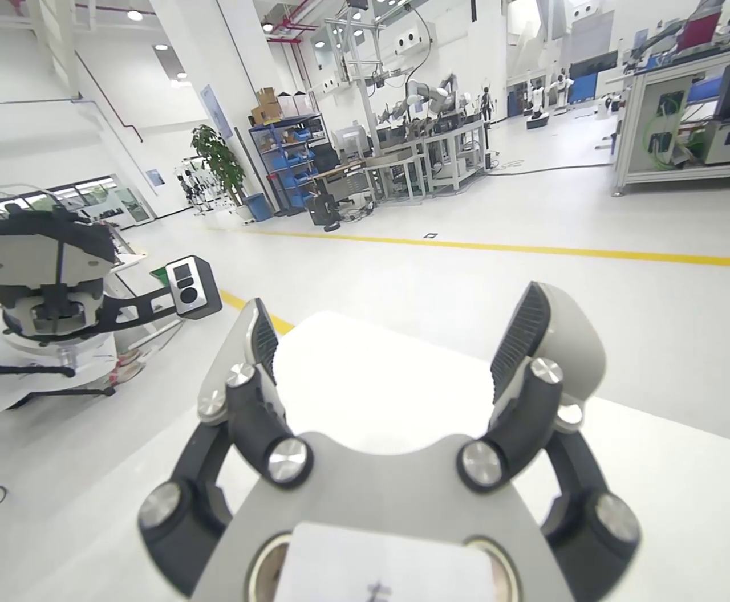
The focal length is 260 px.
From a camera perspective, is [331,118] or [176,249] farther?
[331,118]

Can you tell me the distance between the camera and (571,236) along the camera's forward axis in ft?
6.63

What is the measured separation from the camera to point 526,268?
182.4 cm

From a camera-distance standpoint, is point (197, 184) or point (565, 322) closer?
point (565, 322)

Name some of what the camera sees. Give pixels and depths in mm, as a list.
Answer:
- room stand shelving (284, 154): 4424 mm
- potted plant (214, 151): 4579 mm

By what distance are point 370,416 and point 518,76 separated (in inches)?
278.86

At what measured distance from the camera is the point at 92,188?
5.21m

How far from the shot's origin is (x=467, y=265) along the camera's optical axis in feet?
6.76

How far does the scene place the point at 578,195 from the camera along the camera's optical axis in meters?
2.63

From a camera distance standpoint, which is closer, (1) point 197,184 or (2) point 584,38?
(2) point 584,38

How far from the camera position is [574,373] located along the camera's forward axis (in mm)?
72

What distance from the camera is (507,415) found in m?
0.07

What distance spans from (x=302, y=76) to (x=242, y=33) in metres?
2.47

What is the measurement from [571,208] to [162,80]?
8.22m

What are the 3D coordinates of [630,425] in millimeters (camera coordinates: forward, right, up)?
(299, 286, -170)

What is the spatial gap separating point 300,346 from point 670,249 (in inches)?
88.20

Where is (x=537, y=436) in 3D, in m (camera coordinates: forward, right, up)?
(0.060, 0.036, -0.037)

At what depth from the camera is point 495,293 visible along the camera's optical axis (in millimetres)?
1682
